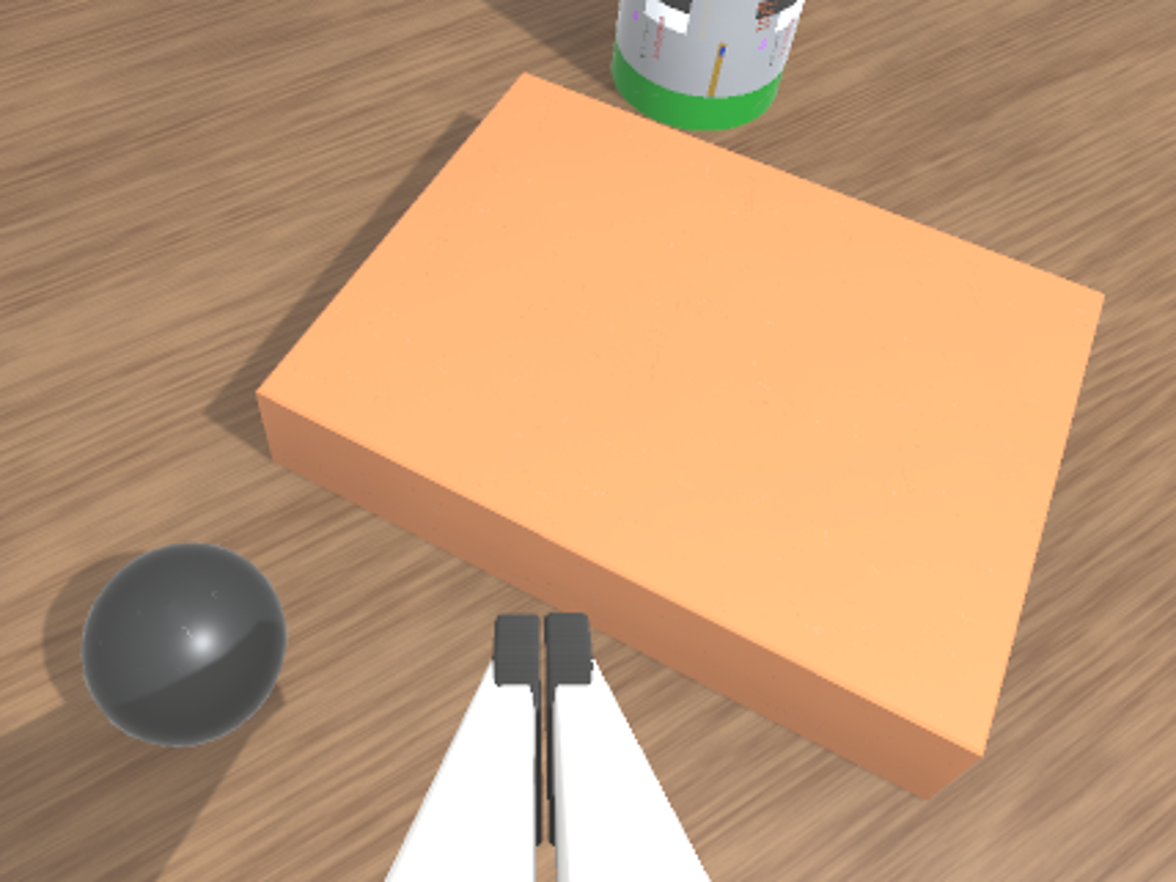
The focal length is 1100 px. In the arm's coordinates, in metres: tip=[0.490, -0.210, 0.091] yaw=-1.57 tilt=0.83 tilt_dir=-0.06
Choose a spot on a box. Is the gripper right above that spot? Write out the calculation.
Box: at (707, 419)
Spot straight below the gripper: (513, 845)
Offset right in the picture ≈ 0.045 m
Offset up in the picture ≈ 0.088 m
Picture right, in the arm's axes = (cos(yaw), sin(yaw)) = (cos(-1.57), sin(-1.57)) = (0.001, -1.000)
Picture up, in the arm's axes = (-sin(yaw), cos(yaw)) = (1.000, 0.001)
Move = offset right × picture right + offset up × picture up = 0.045 × (0.001, -1.000) + 0.088 × (1.000, 0.001) = (0.088, -0.045) m
New position = tip + move = (0.490, -0.210) + (0.088, -0.045) = (0.578, -0.255) m
Length of the move = √(0.088² + (-0.045)²) = 0.099 m
Lined up (within 0.02 m)? 0.099 ≥ 0.02, so no
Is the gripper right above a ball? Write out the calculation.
Ball: at (182, 644)
Spot straight below the gripper: (513, 845)
Offset right in the picture ≈ -0.068 m
Offset up in the picture ≈ 0.027 m
Picture right, in the arm's axes = (cos(yaw), sin(yaw)) = (cos(-1.57), sin(-1.57)) = (0.001, -1.000)
Picture up, in the arm's axes = (-sin(yaw), cos(yaw)) = (1.000, 0.001)
Move = offset right × picture right + offset up × picture up = -0.068 × (0.001, -1.000) + 0.027 × (1.000, 0.001) = (0.027, 0.068) m
New position = tip + move = (0.490, -0.210) + (0.027, 0.068) = (0.517, -0.142) m
Length of the move = √(0.027² + 0.068²) = 0.073 m
Lined up (within 0.02 m)? 0.073 ≥ 0.02, so no
